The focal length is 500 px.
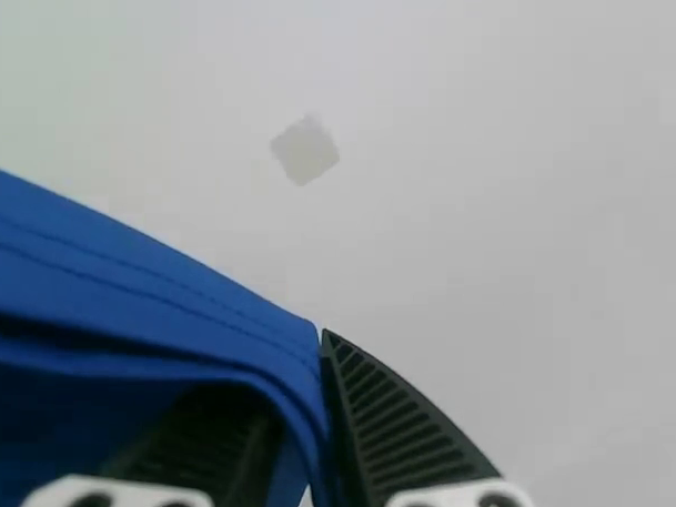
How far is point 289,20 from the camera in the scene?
1.670 ft

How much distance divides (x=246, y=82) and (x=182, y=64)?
6.9 cm

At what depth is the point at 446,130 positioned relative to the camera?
1.619 feet

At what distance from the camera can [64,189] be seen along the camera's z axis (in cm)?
53.3

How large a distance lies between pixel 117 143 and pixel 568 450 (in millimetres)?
536

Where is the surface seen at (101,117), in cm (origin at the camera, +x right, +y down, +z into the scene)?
(-24.3, -14.0, 52.2)

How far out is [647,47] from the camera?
0.47m

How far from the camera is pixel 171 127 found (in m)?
0.52

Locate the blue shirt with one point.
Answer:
[119,316]

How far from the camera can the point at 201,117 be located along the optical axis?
1.691 feet

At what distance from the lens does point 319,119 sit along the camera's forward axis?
1.648ft

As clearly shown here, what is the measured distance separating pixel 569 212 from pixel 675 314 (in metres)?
0.13

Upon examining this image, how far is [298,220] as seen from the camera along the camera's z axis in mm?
509

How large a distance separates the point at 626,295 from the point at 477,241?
143 millimetres

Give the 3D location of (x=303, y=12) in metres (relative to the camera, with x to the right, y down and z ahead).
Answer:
(-0.035, -0.244, 0.508)
